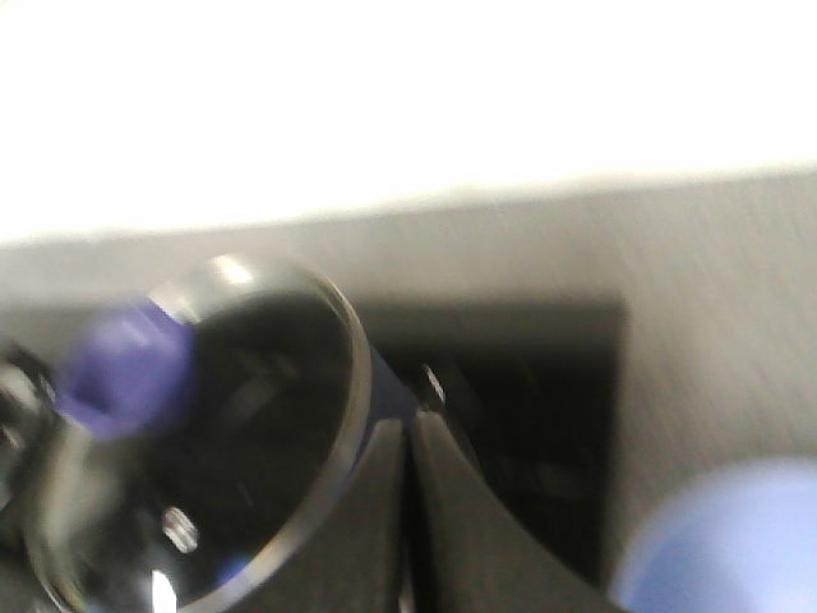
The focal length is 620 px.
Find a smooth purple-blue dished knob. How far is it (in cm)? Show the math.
Location: (125, 377)
Endpoints: (95, 436), (168, 316)
Span in the image = sqrt((168 - 95)**2 + (436 - 316)**2) = 140 px
Physical span ~ 5.6 cm
Depth = focal length * physical span / span in the image = 620 * 5.6 / 140 = 24.8 cm
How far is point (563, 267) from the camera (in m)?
0.46
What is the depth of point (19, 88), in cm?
53.9
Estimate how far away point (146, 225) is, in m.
0.65
